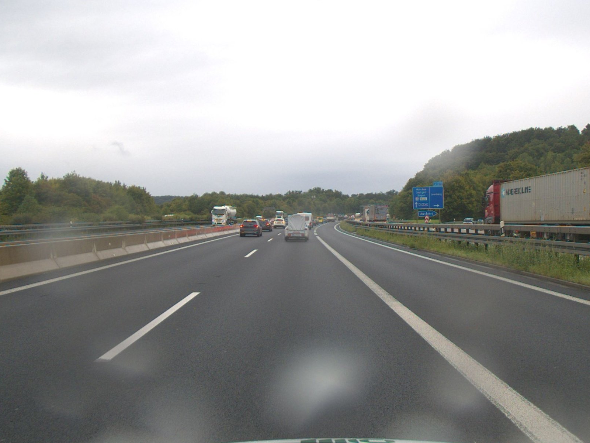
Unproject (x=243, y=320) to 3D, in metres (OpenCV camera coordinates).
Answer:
(-0.78, 1.44, 9.09)

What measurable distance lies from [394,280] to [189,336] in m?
8.45

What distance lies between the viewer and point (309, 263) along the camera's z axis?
2073 centimetres

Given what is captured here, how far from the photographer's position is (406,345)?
726 centimetres

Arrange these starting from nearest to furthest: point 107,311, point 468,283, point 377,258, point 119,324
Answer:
1. point 119,324
2. point 107,311
3. point 468,283
4. point 377,258

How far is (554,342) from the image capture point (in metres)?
7.56

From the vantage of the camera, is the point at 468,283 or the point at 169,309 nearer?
the point at 169,309

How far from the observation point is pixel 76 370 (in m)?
6.19

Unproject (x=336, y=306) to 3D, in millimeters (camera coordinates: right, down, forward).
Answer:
(745, 1467, 10758)

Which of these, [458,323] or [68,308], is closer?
[458,323]

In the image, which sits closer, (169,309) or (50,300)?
(169,309)

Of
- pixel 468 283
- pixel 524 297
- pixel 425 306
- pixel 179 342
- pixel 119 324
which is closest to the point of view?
pixel 179 342

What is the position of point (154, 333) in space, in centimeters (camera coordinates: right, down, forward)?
(-191, 144, 817)

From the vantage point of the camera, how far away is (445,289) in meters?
13.1

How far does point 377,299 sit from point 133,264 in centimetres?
1120

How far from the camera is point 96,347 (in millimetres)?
7294

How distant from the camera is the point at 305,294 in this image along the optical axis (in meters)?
12.2

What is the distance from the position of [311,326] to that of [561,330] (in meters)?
3.54

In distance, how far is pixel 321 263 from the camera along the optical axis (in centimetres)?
2069

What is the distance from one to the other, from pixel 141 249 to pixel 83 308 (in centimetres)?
1626

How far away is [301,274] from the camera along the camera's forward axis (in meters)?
16.5

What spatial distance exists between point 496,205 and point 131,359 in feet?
121

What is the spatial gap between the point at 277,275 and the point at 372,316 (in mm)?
7229
